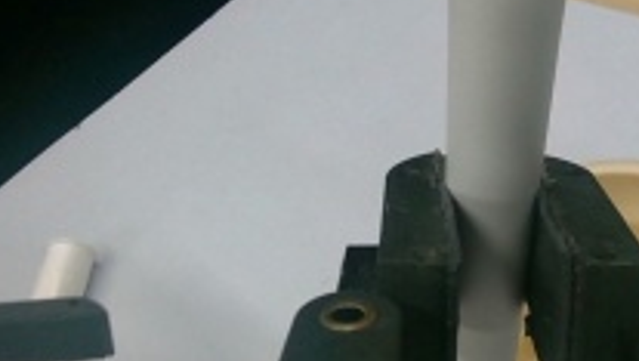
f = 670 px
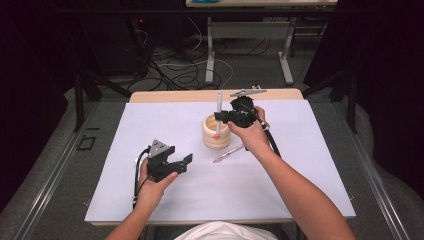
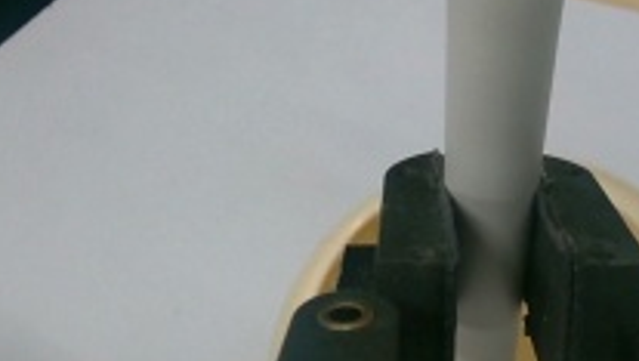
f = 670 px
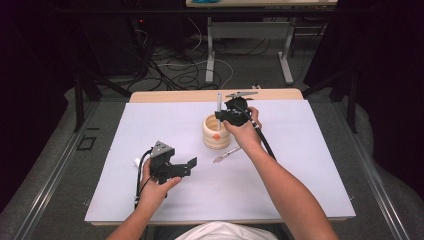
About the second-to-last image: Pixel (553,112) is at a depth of 27.8 centimetres.
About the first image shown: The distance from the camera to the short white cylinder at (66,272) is 36.7 centimetres.
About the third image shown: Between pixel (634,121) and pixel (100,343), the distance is 23.5 centimetres.
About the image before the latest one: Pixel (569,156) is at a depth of 26.4 centimetres.
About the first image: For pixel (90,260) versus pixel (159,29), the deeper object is pixel (159,29).
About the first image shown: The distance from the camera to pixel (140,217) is 40.4 centimetres.
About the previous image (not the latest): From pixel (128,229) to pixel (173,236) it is 2.5 centimetres.
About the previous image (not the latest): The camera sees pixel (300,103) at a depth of 33.1 centimetres.
